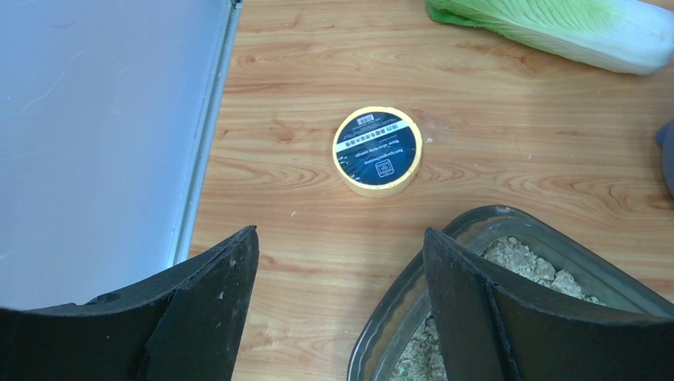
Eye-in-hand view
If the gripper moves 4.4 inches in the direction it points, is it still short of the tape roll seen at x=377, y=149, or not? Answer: yep
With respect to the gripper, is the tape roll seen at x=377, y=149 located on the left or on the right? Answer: right
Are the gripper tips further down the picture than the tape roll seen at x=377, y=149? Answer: yep
